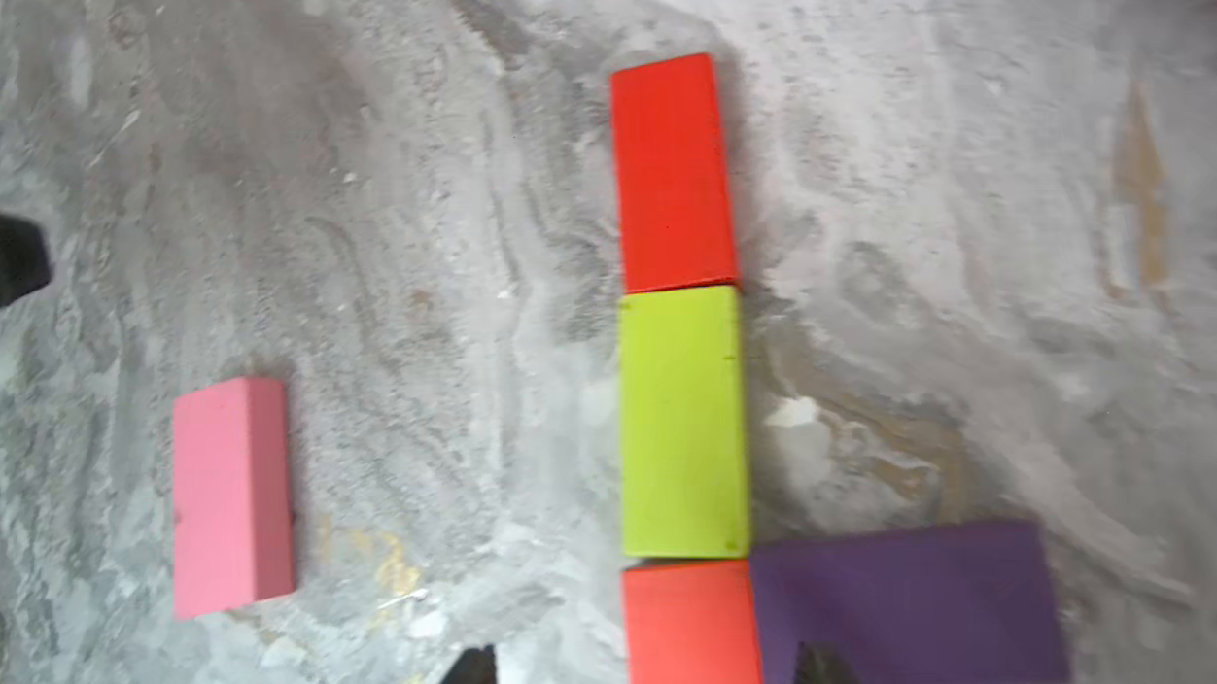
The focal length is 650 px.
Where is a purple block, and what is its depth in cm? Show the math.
Position in the image: (931, 607)
Opposite edges: (759, 630), (1056, 599)
Size in pixels = sqrt((1056 - 759)^2 + (630 - 599)^2) = 299 px
Real size ≈ 6.0 cm
Depth = focal length * real size / size in pixels = 650 * 6.0 / 299 = 13.0 cm
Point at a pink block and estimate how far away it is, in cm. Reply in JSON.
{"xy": [230, 498], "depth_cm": 18.6}
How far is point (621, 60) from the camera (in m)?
0.20
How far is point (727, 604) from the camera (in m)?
0.15
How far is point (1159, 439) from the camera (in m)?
0.14
